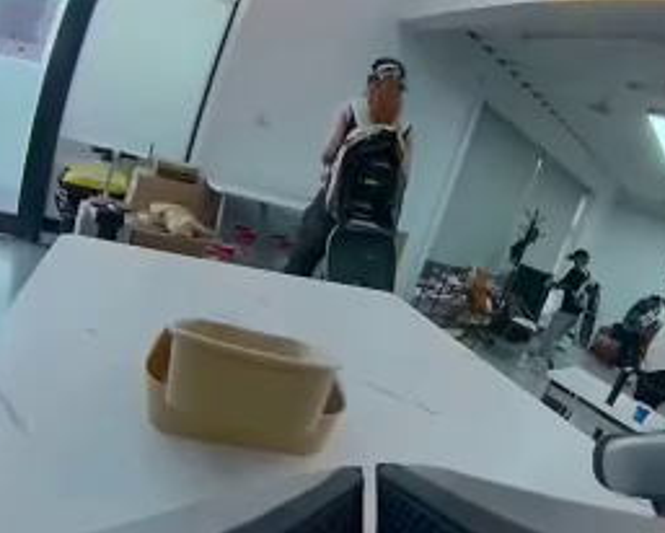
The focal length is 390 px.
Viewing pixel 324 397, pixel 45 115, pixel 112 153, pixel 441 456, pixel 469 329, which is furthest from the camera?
pixel 469 329

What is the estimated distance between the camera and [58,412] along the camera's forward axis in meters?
0.251

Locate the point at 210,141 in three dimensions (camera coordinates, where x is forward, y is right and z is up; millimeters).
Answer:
(2570, -834, 860)

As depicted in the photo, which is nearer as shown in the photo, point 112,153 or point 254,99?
point 112,153

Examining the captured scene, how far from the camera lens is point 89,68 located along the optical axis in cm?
221.1

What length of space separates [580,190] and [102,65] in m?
5.217

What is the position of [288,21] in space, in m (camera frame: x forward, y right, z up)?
(2.521, -0.325, 1.731)

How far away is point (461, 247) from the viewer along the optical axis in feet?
13.633

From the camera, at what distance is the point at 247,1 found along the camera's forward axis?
235.8cm

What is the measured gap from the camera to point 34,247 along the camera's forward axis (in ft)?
7.466

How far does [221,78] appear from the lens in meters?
2.469

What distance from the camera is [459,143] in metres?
3.624

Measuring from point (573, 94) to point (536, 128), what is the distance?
690 mm

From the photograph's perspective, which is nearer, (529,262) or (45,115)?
(45,115)

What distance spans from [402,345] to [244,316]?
26.1 cm

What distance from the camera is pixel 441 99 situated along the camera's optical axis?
3.345 meters

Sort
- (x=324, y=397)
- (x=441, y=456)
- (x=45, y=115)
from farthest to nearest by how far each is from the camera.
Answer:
(x=45, y=115) > (x=441, y=456) > (x=324, y=397)

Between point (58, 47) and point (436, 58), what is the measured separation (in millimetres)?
2902

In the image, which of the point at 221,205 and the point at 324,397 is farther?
the point at 221,205

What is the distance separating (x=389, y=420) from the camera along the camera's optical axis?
1.288ft

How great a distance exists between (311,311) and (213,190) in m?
1.848

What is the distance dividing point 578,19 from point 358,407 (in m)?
2.628

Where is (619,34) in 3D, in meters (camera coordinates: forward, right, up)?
(2.113, 1.979, 1.653)
